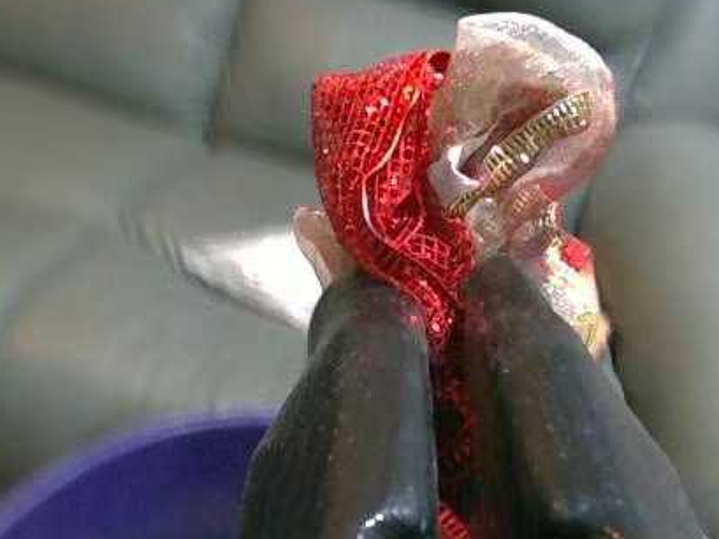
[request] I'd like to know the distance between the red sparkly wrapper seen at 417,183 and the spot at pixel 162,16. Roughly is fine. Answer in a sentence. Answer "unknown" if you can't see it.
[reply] My estimate is 92 cm.
